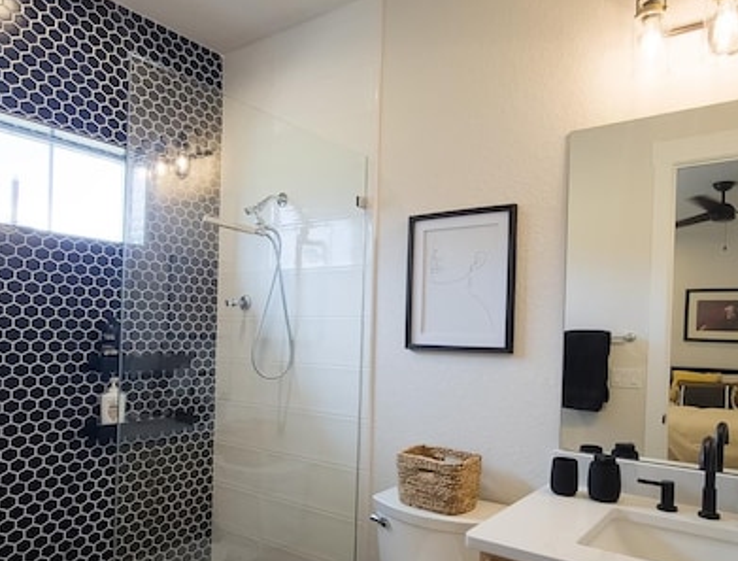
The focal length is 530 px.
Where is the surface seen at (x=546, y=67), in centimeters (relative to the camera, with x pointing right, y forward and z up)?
(61, 186, 71)

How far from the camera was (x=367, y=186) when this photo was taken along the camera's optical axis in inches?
89.7

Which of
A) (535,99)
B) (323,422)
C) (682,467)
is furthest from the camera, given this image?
(323,422)

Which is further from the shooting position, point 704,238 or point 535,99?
point 535,99

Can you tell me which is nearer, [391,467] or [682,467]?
[682,467]

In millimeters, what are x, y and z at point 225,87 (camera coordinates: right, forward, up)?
(-707, 2879, 946)

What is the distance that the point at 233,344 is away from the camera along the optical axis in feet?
7.47

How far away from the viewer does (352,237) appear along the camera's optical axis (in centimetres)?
228

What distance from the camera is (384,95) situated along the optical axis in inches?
89.7

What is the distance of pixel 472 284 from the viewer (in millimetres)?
1927

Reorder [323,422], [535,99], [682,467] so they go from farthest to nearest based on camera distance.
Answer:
[323,422], [535,99], [682,467]

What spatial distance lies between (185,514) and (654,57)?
241 cm

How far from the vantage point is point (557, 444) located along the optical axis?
5.48 ft

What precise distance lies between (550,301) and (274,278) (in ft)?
3.84

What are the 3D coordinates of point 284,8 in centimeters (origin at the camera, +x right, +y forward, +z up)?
(-35, 247, 114)

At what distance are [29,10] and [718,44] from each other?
7.85 ft

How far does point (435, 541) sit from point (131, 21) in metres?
2.49

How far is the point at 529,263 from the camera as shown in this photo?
1.82 metres

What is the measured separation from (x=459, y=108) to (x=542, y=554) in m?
1.56

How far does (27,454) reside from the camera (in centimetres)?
205

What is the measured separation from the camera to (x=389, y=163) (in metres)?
2.22

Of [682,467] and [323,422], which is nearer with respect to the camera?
[682,467]

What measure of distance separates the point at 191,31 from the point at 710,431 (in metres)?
2.71
